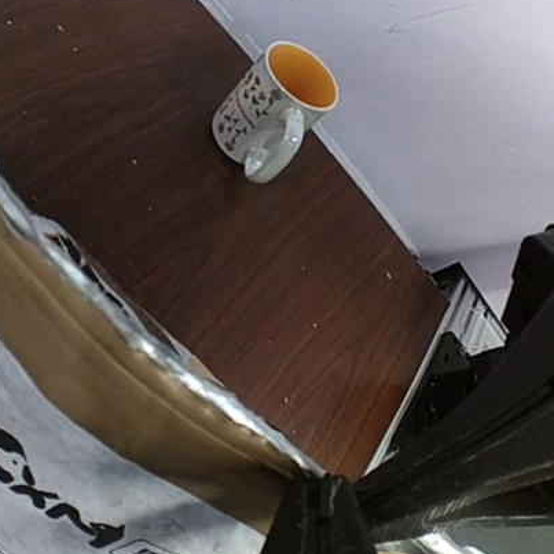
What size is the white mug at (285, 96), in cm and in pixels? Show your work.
Actual size ≈ 14.0 cm
Endpoints: (234, 159), (317, 57)
Size in the image = √((317 − 234)² + (159 − 57)²) = 132 px
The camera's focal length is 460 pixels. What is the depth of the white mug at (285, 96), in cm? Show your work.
Distance = focal length × actual size ÷ size in the image = 460 × 14.0 ÷ 132 = 48.8 cm
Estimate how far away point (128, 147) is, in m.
0.42
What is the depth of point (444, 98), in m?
0.55
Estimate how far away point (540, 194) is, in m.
0.56
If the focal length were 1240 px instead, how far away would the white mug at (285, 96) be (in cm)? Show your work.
Distance = focal length × actual size ÷ size in the image = 1240 × 14.0 ÷ 132 = 131.5 cm
